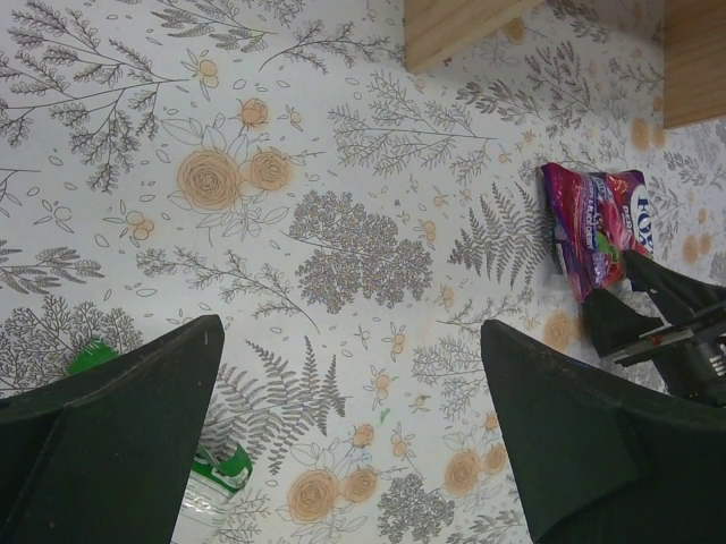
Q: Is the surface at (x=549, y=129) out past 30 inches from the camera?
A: No.
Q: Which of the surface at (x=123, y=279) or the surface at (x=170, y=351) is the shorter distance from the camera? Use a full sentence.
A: Comparing how far the surface at (x=123, y=279) and the surface at (x=170, y=351) are from the camera, the nearer is the surface at (x=170, y=351).
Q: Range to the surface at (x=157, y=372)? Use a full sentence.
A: The camera sees the surface at (x=157, y=372) at a depth of 4.0 inches.
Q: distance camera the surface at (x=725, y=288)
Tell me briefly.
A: The surface at (x=725, y=288) is at a depth of 16.2 inches.
